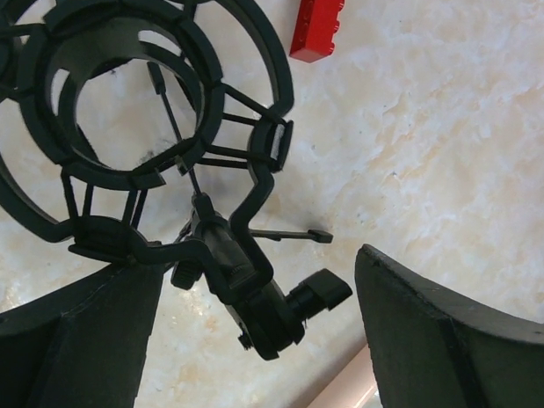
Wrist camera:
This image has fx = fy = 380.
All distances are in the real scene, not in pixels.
The vector from the spot at pixel (32,320) to the spot at pixel (313,184) has a length of 26.9 cm.
Measured from the camera, the spot at pixel (422,195) is 36.2 cm away.
Taking depth into account, the spot at pixel (422,195) and the spot at pixel (369,315) are 25.9 cm apart.
Of the spot at pixel (541,262) and the spot at pixel (134,22), the one with the larger depth is the spot at pixel (541,262).
The distance between the lens and the spot at pixel (32,320) is 7.2 cm.
Between the spot at pixel (369,315) and the spot at pixel (313,184), the greater distance from the camera belongs to the spot at pixel (313,184).
The camera's distance to the spot at pixel (486,257) comes out to 40.0 cm.
